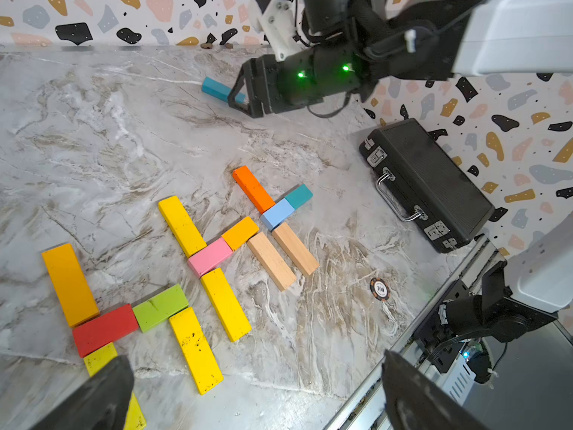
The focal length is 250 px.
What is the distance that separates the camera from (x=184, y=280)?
12.93 inches

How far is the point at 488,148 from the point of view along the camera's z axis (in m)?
0.659

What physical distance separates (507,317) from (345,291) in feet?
0.719

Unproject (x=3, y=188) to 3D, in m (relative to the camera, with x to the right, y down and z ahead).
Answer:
(-0.361, -0.033, 0.281)

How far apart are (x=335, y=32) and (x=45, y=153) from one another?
0.407 m

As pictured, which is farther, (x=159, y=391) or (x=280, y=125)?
(x=280, y=125)

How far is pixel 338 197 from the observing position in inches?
21.55

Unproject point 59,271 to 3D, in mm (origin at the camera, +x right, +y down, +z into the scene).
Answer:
(-263, 61, 259)

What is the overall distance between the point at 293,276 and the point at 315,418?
0.172m

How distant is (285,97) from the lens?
0.343m

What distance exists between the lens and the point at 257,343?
333 mm

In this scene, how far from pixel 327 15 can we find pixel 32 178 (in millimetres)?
405

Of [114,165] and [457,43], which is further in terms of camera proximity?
[114,165]

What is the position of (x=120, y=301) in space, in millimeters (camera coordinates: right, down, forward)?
(-203, 99, 282)

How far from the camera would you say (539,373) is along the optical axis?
54.8 centimetres

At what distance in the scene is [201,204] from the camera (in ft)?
1.299

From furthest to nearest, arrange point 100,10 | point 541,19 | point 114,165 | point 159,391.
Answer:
point 100,10 → point 114,165 → point 159,391 → point 541,19

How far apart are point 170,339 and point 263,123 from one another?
433 millimetres

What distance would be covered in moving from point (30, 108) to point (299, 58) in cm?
40.5

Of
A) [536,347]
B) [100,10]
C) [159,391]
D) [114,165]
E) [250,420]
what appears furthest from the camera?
[536,347]

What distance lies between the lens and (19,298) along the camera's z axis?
240 mm

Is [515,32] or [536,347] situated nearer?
[515,32]

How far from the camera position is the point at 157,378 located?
26.4cm
